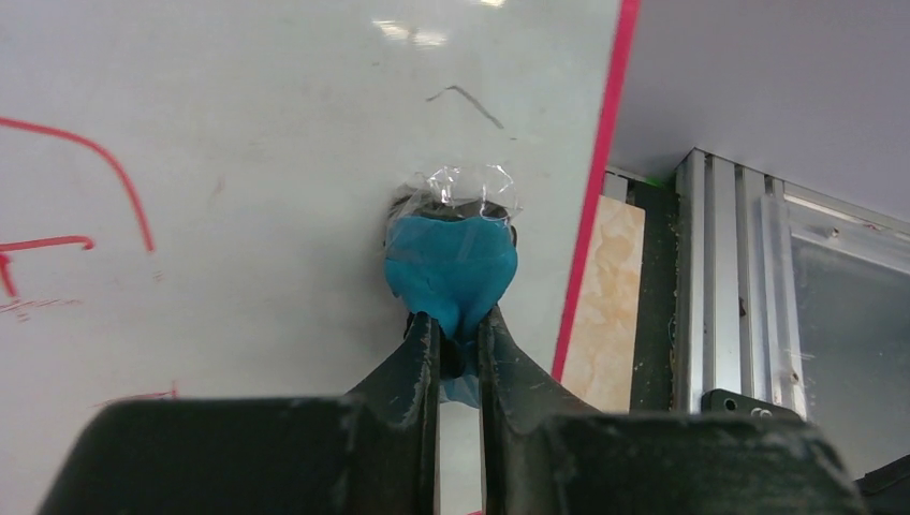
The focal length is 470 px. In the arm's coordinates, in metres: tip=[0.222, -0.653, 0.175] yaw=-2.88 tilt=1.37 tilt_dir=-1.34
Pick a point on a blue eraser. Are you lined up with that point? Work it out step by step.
Blue eraser: at (451, 260)
Going straight down, the gripper lands at: (462, 317)
Error right in the picture ≈ -0.008 m
Error up in the picture ≈ 0.002 m
Picture right, in the arm's axes = (cos(yaw), sin(yaw)) = (cos(-2.88), sin(-2.88)) = (-0.966, -0.259)
Picture up, in the arm's axes = (-sin(yaw), cos(yaw)) = (0.259, -0.966)
Move = error right × picture right + error up × picture up = -0.008 × (-0.966, -0.259) + 0.002 × (0.259, -0.966) = (0.008, 0.000) m
Goal = tip + move = (0.222, -0.653) + (0.008, 0.000) = (0.230, -0.653) m
Length of the move = √(0.008² + 0.000²) = 0.008 m
Lined up (within 0.02 m)? 0.008 < 0.02, so yes
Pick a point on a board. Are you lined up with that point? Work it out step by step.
Board: at (268, 129)
Going straight down, the gripper lands at: (462, 317)
Error right in the picture ≈ -0.061 m
Error up in the picture ≈ 0.040 m
Picture right, in the arm's axes = (cos(yaw), sin(yaw)) = (cos(-2.88), sin(-2.88)) = (-0.966, -0.259)
Picture up, in the arm's axes = (-sin(yaw), cos(yaw)) = (0.259, -0.966)
Move = error right × picture right + error up × picture up = -0.061 × (-0.966, -0.259) + 0.040 × (0.259, -0.966) = (0.069, -0.023) m
Goal = tip + move = (0.222, -0.653) + (0.069, -0.023) = (0.291, -0.676) m
Length of the move = √(0.069² + (-0.023)²) = 0.073 m
Lined up (within 0.02 m)? 0.073 ≥ 0.02, so no
